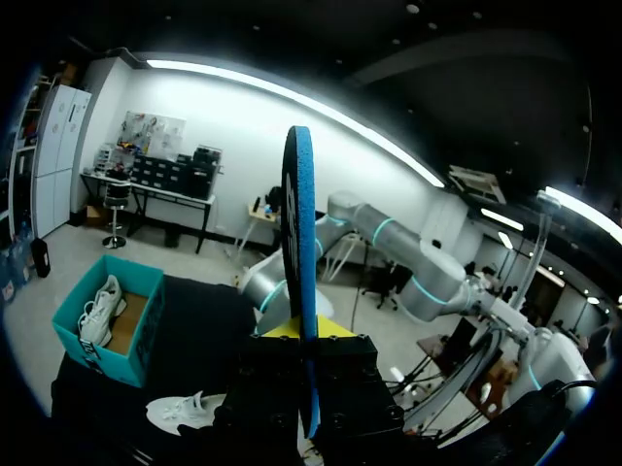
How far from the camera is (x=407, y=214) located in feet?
13.61

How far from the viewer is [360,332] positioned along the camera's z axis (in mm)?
2209

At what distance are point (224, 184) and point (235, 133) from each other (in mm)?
775

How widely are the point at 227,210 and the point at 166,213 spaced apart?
1.03m

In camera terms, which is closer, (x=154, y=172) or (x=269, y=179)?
(x=154, y=172)

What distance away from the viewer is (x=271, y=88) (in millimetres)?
2153

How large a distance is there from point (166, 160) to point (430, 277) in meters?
2.88

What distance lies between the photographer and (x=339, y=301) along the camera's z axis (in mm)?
2728

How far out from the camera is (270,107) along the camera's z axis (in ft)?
8.40

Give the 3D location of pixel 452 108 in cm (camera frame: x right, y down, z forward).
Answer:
(208.4, -192.6, 203.2)

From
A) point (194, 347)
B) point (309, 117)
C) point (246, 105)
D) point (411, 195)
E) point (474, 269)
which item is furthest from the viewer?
point (474, 269)

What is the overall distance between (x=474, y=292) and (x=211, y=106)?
11.070ft

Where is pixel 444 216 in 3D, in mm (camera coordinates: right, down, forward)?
(3187, -512, 4156)

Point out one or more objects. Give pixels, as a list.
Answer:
- blue insole (299,233)

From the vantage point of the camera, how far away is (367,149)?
3354 millimetres

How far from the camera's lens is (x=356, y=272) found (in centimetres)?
405.4

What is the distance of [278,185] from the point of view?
303.8 cm

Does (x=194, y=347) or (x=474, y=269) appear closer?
(x=194, y=347)
